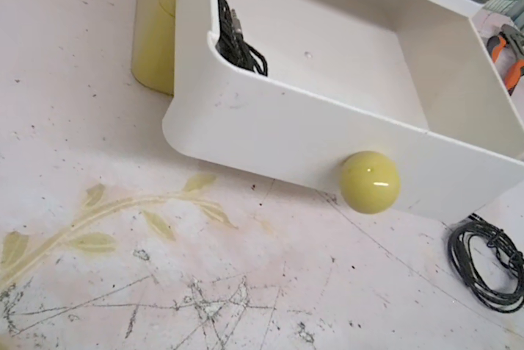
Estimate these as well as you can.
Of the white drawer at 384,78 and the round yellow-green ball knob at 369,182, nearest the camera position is the round yellow-green ball knob.
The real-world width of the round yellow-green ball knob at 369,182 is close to 27 millimetres.
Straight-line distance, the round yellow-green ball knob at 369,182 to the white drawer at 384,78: 143 millimetres.
